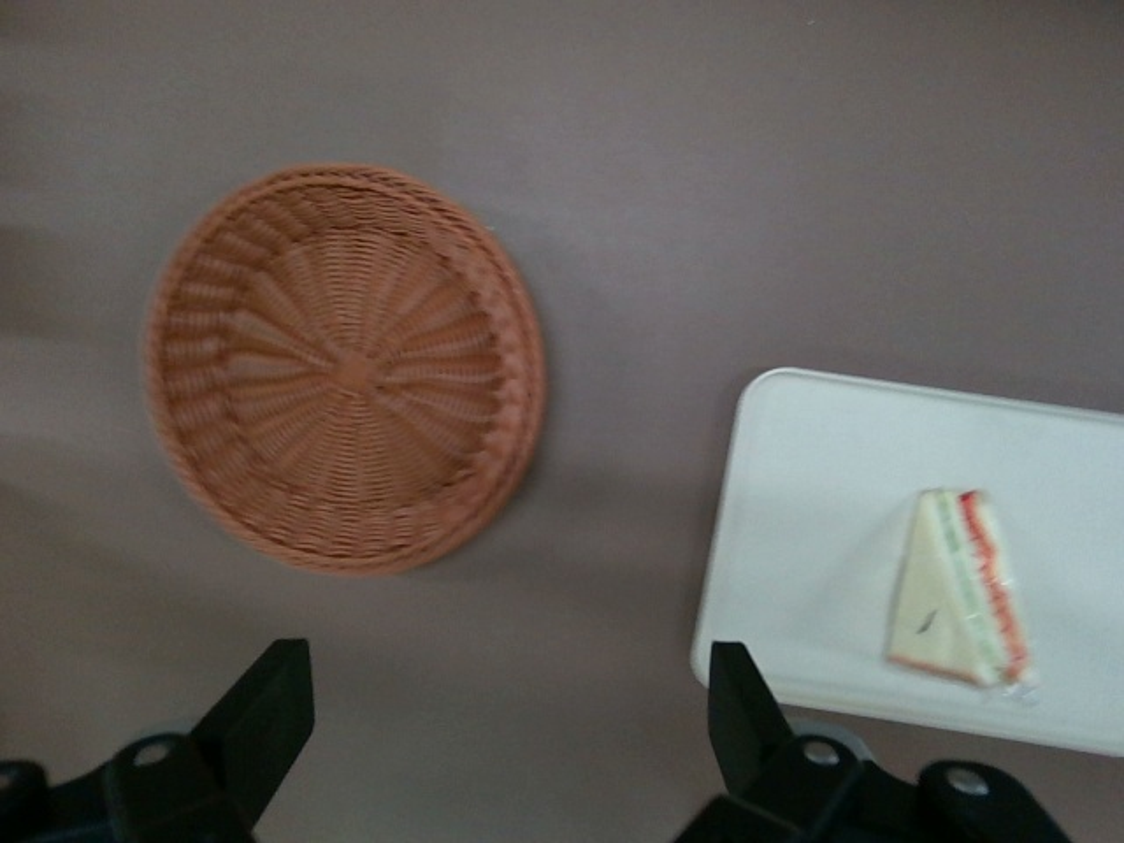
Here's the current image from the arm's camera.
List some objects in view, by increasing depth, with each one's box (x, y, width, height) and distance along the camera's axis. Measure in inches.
- brown wicker basket: [146, 165, 398, 409]; 20.5 in
- white tray: [692, 369, 432, 386]; 20.7 in

